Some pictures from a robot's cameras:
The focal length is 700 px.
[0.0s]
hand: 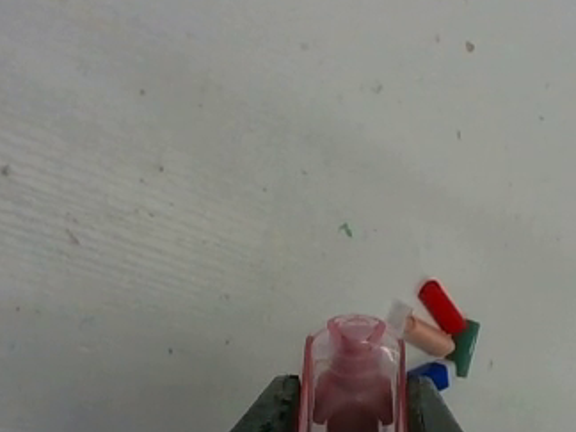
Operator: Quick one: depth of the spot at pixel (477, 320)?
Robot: about 370 mm
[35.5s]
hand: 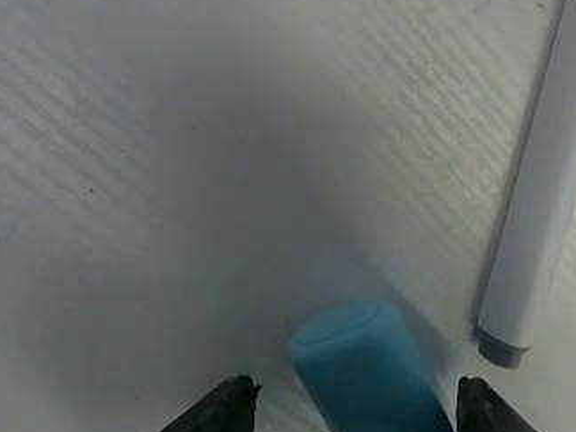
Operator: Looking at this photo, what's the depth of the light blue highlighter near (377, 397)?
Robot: about 136 mm
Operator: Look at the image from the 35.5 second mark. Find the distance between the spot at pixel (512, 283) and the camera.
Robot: about 139 mm
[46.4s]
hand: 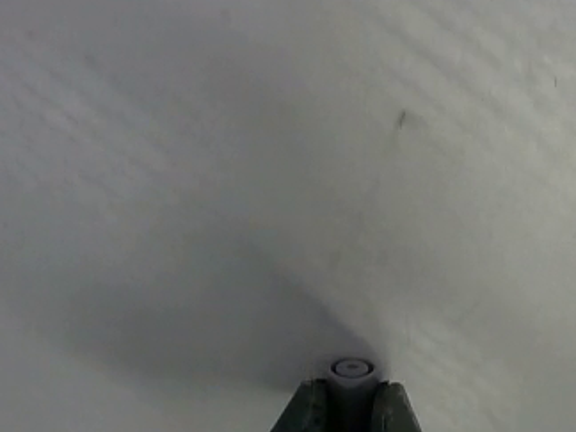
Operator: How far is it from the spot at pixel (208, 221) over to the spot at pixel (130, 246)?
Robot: about 16 mm
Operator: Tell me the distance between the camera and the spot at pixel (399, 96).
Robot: about 132 mm
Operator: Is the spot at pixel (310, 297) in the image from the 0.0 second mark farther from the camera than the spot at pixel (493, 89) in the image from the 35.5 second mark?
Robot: yes
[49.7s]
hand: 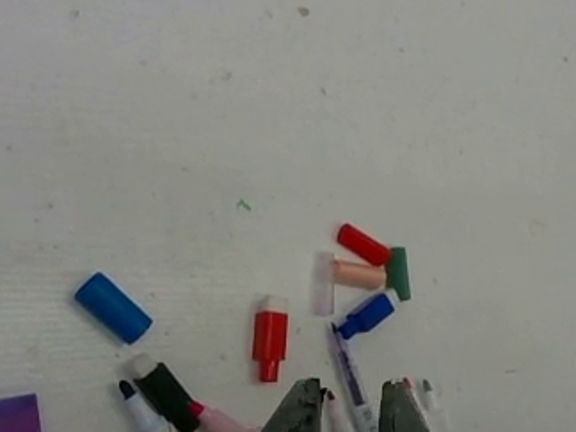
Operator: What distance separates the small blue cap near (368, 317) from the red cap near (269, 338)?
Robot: about 61 mm
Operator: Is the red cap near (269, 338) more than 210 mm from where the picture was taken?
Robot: yes
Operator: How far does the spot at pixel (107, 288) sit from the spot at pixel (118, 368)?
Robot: about 36 mm
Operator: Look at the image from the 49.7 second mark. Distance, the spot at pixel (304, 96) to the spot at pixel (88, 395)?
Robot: about 194 mm
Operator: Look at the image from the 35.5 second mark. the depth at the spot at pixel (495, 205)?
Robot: about 142 mm
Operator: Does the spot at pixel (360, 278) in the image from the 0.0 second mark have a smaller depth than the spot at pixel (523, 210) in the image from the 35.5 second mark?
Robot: no
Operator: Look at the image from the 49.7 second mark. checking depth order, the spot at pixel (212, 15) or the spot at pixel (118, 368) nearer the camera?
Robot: the spot at pixel (118, 368)
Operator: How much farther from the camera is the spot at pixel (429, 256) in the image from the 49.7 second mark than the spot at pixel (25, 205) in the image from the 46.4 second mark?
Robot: 274 mm
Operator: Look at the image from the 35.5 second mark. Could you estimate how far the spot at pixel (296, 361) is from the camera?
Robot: about 139 mm
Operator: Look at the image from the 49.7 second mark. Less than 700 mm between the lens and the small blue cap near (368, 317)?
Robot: yes
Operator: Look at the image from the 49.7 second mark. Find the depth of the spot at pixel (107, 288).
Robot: about 303 mm
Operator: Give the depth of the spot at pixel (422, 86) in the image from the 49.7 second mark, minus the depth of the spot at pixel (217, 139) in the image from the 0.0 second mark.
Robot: 162 mm
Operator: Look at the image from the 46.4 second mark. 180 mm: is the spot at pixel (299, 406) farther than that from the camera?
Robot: no
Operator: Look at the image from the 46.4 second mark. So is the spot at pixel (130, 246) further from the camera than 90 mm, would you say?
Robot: yes
